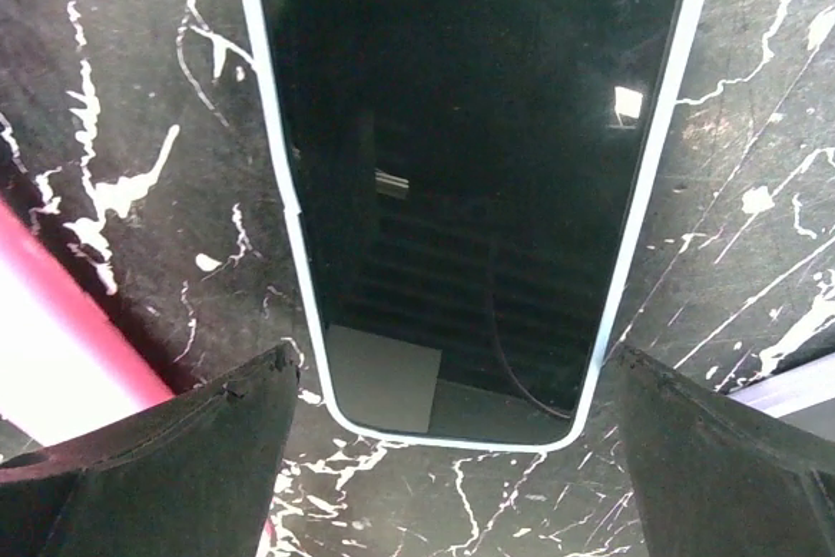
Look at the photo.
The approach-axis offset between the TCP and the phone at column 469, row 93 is 1.9 centimeters.
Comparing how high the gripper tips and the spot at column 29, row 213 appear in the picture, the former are lower.
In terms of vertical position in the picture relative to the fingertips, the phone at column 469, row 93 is further up.
